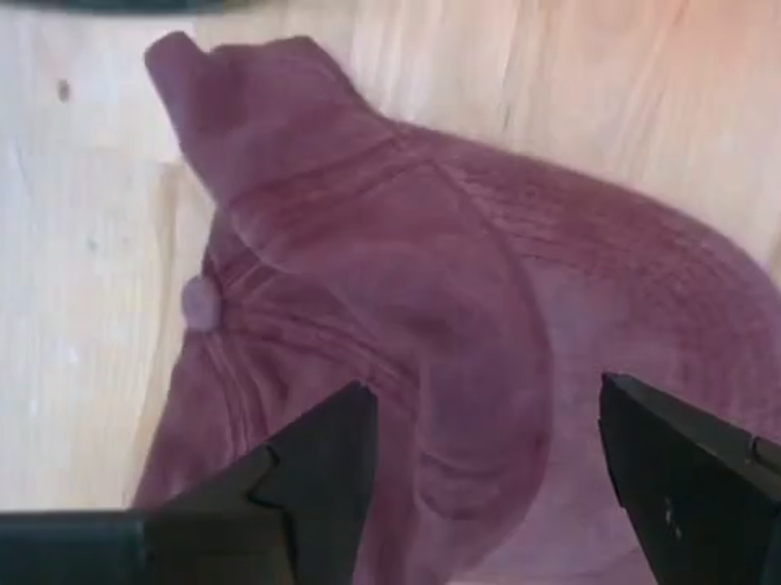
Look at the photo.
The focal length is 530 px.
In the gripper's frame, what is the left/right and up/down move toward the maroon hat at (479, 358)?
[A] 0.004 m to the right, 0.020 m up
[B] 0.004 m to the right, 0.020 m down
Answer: [B]
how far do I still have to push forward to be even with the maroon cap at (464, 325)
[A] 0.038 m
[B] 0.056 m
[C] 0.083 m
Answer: [B]
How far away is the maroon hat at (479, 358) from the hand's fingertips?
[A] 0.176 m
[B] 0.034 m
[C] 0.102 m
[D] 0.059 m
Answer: [D]
